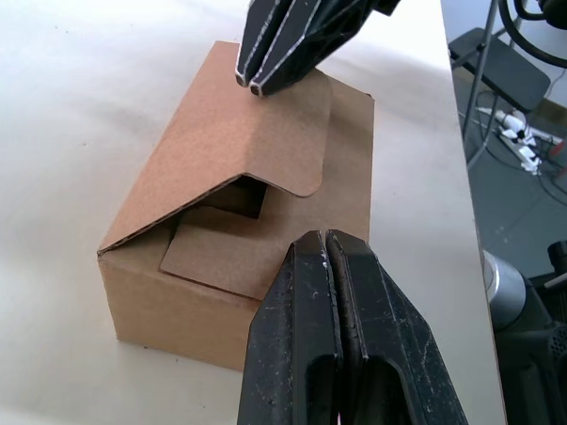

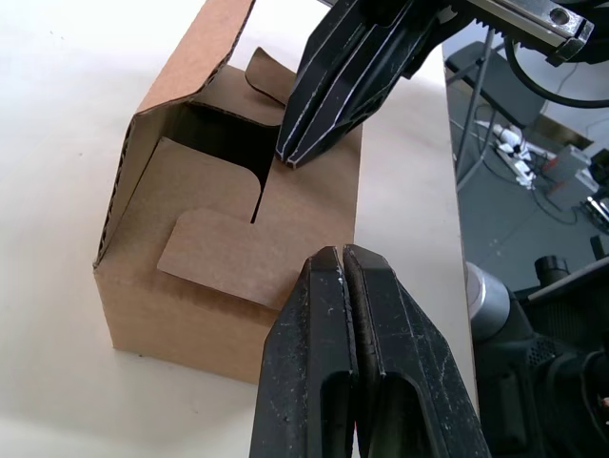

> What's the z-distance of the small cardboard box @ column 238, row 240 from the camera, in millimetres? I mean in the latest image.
99 mm
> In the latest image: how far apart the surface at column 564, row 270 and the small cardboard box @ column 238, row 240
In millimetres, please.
547 mm
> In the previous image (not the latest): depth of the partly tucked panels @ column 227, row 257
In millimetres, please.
93 mm
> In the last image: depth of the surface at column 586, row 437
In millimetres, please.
238 mm
